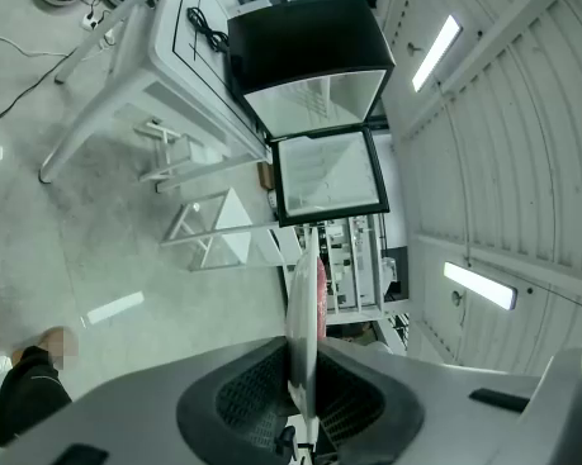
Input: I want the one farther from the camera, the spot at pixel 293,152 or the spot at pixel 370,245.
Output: The more distant is the spot at pixel 370,245.
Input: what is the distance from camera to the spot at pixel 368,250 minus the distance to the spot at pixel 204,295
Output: The spot at pixel 368,250 is farther by 180 centimetres.
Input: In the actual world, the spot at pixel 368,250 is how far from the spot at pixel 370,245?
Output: ~10 centimetres
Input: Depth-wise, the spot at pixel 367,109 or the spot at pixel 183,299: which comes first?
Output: The spot at pixel 367,109, by the look of it.
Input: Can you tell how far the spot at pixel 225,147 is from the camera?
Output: The spot at pixel 225,147 sits about 93 centimetres away.
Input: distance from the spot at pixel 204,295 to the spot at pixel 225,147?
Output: approx 113 centimetres
